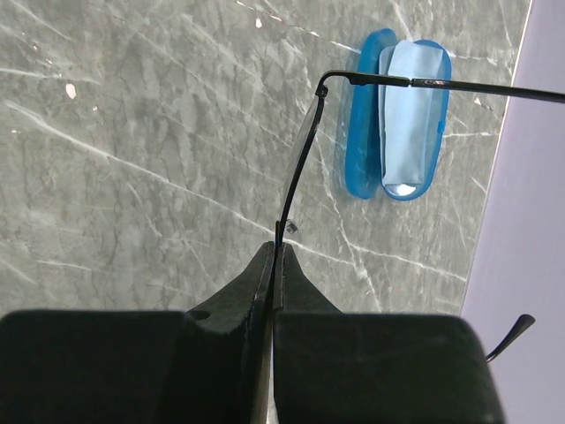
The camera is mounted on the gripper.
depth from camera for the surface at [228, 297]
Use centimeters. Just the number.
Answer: 8.8
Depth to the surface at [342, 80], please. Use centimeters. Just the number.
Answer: 32.8
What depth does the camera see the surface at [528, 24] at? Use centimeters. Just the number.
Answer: 51.9
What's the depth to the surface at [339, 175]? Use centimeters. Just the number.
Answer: 35.2
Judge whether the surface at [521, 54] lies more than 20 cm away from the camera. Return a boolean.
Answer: True
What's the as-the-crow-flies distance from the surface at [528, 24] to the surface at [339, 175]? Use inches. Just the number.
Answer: 16.9
